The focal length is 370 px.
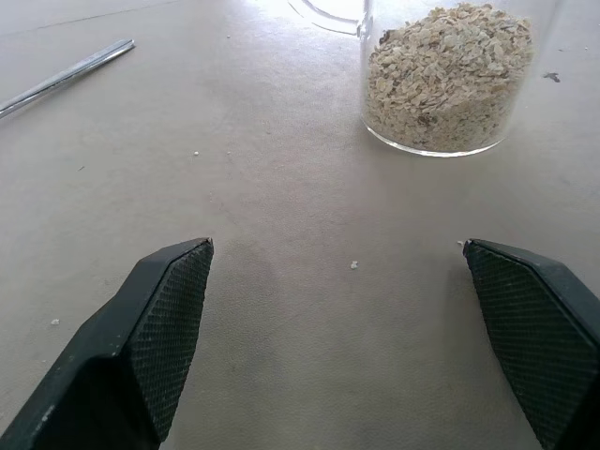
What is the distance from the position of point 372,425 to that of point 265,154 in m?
0.098

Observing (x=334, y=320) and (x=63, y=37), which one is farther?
(x=63, y=37)

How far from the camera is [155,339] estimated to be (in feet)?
0.213

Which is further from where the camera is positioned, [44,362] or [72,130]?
[72,130]

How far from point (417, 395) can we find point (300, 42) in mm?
183

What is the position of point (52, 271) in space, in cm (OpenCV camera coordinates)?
(-7.8, 1.6, 10.7)

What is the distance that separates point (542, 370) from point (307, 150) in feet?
0.335

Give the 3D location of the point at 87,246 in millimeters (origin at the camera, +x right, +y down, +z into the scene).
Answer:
(-71, 8, 113)

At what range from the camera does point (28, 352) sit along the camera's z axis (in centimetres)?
9.2

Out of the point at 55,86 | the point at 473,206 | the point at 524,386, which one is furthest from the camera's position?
the point at 55,86

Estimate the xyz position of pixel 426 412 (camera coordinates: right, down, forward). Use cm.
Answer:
(2.6, 4.3, 8.2)

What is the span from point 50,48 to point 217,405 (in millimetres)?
217

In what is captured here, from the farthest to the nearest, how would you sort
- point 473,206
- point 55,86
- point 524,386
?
point 55,86 → point 473,206 → point 524,386

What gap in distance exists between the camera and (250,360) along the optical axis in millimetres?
90

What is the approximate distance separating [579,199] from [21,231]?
0.602ft

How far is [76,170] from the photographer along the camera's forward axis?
0.137 meters

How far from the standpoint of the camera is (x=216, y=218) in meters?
0.120

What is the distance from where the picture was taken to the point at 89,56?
7.47 inches

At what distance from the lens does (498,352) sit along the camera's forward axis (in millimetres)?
88

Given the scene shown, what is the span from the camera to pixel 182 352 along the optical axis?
0.079 m

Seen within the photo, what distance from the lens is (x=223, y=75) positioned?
18.1 centimetres

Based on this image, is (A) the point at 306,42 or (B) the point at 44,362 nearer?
(B) the point at 44,362

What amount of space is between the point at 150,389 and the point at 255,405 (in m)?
0.029
